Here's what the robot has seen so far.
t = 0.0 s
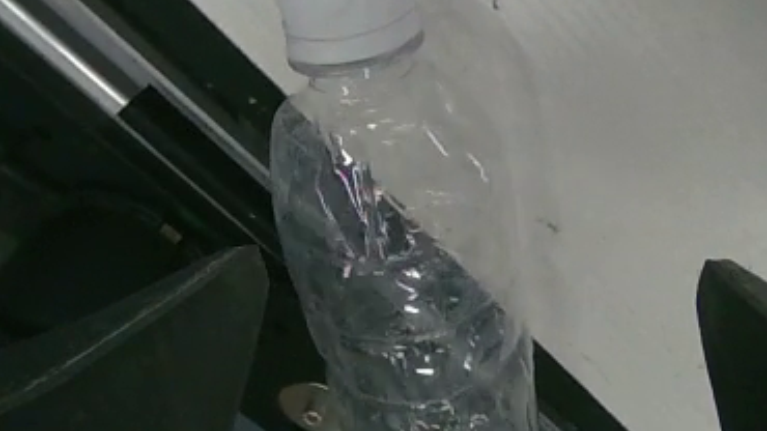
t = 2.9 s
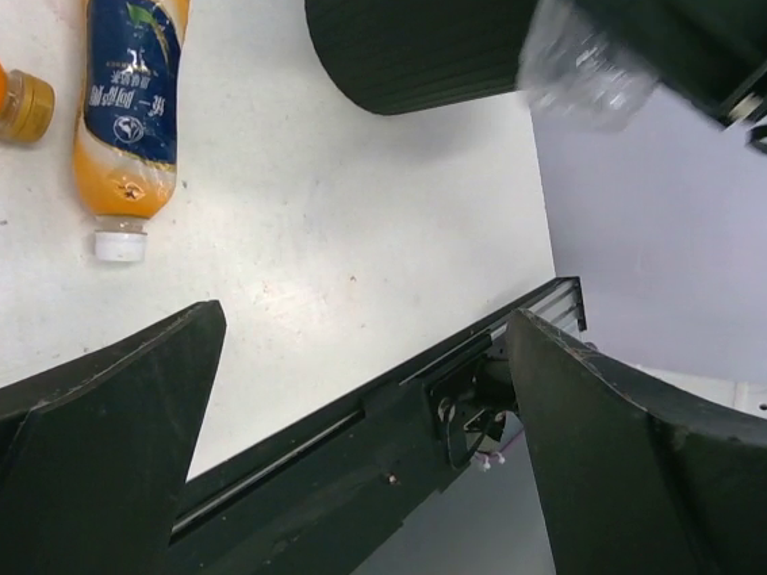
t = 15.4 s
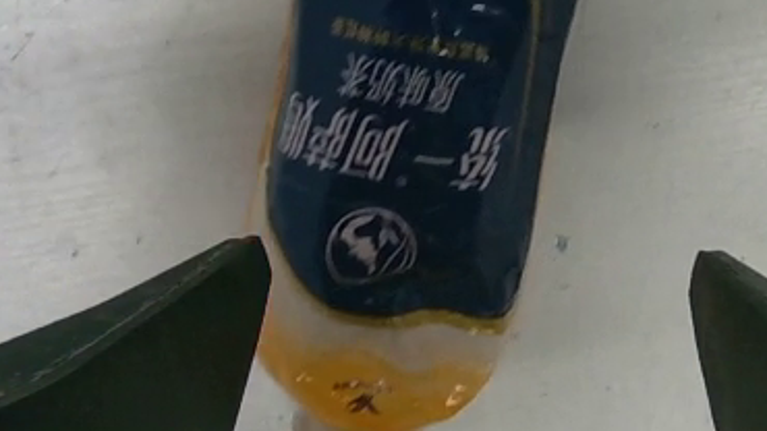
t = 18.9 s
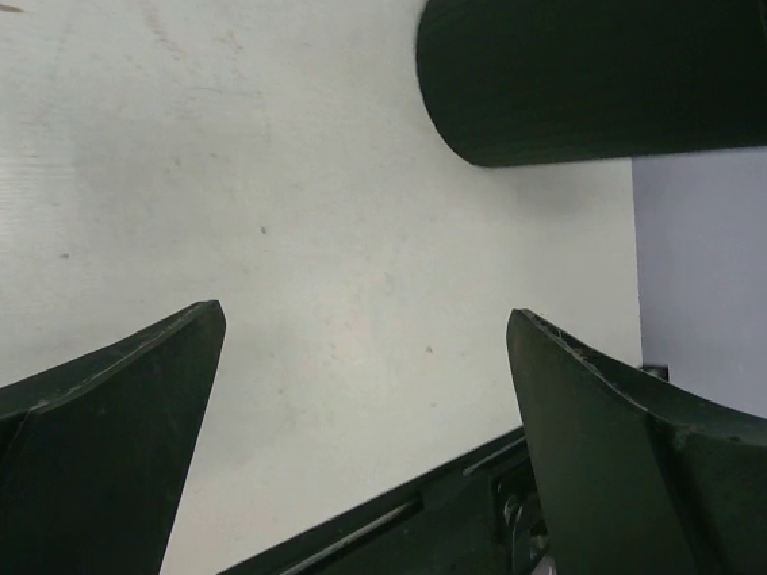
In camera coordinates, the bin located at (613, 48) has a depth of 32.5 centimetres.
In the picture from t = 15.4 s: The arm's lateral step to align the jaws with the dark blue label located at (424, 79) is 1.0 centimetres to the left.
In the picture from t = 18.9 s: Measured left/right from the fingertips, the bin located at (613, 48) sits 14.5 centimetres to the right.
